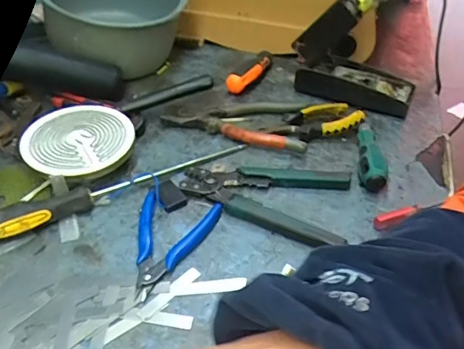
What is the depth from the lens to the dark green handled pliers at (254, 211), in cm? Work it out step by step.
Edge pixels: (185, 175), (349, 186)
Physical size parallel to the image plane ≈ 17.4 cm
Apparent size = sqrt((349 - 185)^2 + (186 - 175)^2) = 164 px
Focal length ≈ 450 px
Depth = focal length * physical size / apparent size = 450 * 17.4 / 164 = 47.7 cm
